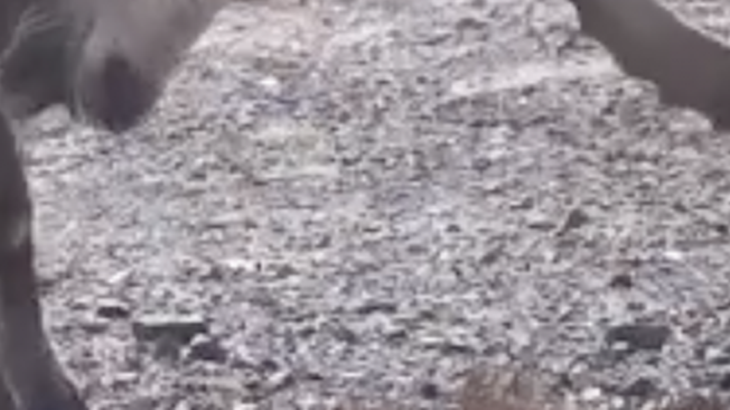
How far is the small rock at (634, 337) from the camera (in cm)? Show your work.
Edge pixels: (605, 337), (671, 333)
Actual span ≈ 24.8 cm
Span in pixels = √((671 − 605)² + (337 − 333)²) = 66 px
Focal length ≈ 3050 px
Distance = focal length × actual span / span in pixels = 3050 × 24.8 / 66 = 1146.1 cm
